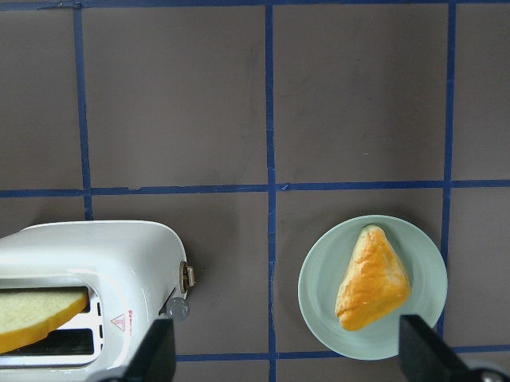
forward distance from the gripper tips along the tool axis to the lever located at 178,309:
20cm
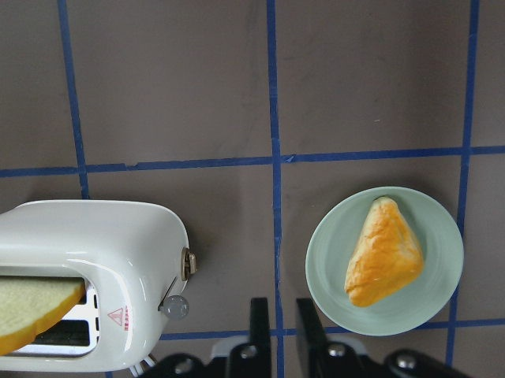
forward distance from the gripper tips along the tool axis to the toaster located at 95,236:
17cm
